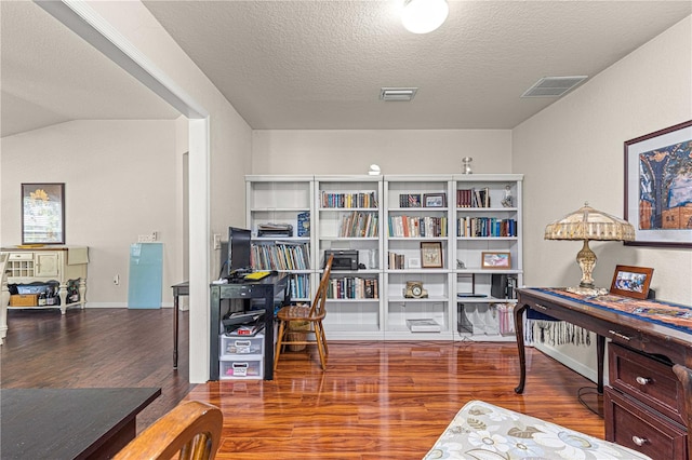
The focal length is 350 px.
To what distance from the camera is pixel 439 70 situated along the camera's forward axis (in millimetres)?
2666

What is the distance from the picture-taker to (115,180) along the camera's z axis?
5.59 meters

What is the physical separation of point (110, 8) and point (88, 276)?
5216 mm

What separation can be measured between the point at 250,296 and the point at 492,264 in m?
2.70

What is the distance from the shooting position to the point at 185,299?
568 cm

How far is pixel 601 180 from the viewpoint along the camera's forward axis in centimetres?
271

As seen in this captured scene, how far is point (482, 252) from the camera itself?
408 cm

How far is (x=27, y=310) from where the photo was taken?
204 inches

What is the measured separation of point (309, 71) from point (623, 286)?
8.58 feet

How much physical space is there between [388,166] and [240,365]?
2645 mm

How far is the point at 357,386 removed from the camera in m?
2.69

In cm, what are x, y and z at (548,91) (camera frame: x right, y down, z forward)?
(175, -120, 305)

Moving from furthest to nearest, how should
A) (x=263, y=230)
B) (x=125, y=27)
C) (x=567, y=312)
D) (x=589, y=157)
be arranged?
(x=263, y=230) > (x=589, y=157) > (x=567, y=312) > (x=125, y=27)

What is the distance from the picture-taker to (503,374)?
292 centimetres

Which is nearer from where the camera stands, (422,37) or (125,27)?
(125,27)

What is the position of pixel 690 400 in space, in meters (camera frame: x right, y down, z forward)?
(0.97, 0.48, 1.00)

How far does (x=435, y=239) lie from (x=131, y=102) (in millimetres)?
4388

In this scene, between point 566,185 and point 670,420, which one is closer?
point 670,420

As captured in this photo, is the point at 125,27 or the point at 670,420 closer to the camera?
the point at 670,420

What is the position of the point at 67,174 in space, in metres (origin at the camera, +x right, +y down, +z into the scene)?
(-4.41, -0.88, 5.59)

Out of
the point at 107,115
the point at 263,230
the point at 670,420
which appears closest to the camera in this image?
the point at 670,420

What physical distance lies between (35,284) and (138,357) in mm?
3105

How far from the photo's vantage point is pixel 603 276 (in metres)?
2.67
